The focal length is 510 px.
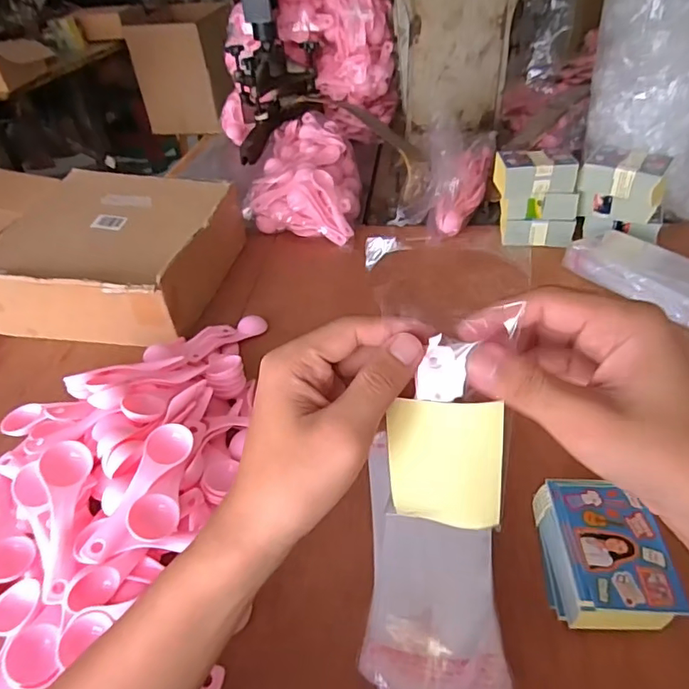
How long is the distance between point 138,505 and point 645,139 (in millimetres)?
734

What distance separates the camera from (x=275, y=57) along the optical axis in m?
1.020

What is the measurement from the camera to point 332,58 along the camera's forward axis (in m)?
1.086

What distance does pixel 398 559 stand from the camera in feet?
1.224

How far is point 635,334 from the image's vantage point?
208mm

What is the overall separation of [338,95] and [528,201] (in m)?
0.587

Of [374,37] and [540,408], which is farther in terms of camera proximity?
[374,37]

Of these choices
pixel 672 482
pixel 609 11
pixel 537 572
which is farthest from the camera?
pixel 609 11

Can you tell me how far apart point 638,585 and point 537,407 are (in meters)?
0.207

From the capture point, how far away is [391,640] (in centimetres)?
32.9

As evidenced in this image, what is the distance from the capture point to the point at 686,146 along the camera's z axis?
0.672 meters

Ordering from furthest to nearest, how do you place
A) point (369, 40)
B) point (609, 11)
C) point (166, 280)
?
point (369, 40)
point (609, 11)
point (166, 280)

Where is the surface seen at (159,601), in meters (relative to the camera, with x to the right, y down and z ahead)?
(-0.083, 0.114, 0.226)

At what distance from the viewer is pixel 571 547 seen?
0.353 m

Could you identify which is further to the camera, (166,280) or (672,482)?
(166,280)

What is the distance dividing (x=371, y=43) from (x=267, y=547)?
1.081m

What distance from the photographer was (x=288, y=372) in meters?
0.233

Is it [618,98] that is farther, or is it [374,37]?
[374,37]

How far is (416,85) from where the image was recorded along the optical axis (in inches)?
37.25

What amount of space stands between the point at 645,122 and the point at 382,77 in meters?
0.591

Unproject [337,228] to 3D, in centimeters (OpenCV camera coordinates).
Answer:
(-1.1, -17.6, 76.7)

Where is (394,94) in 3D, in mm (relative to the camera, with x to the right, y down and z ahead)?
(116, -580, 1174)

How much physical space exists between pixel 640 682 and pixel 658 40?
66.6cm
